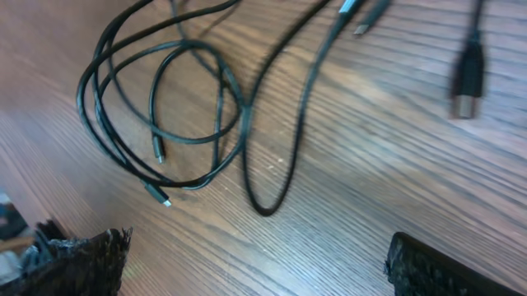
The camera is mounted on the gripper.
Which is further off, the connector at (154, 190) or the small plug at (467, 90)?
The connector
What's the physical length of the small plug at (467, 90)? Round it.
Approximately 5 cm
